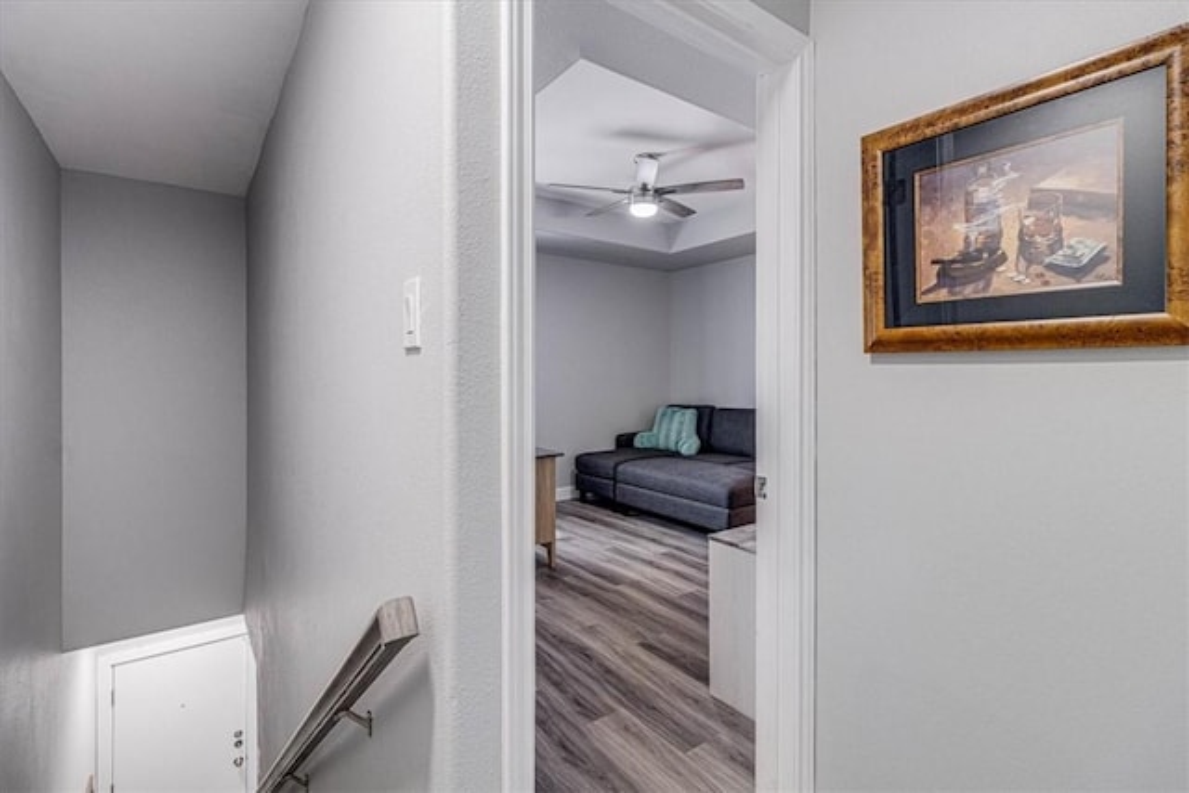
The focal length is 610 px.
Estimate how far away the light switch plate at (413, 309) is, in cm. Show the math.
Endpoints: (411, 278), (412, 352)
Real span ≈ 12.8 cm
Span in pixels = √((412 - 411)² + (352 - 278)²) = 74 px
Depth = focal length × real span / span in pixels = 610 × 12.8 / 74 = 105.5 cm
